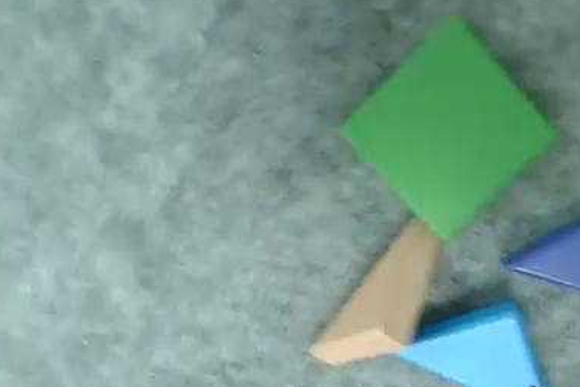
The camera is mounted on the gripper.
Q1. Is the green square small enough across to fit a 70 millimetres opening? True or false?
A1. true

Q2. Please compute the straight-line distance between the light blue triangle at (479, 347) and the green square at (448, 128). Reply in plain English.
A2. distance from the light blue triangle at (479, 347) to the green square at (448, 128) is roughly 56 millimetres

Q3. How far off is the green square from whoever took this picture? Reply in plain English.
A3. The camera sees the green square at a depth of 159 millimetres.

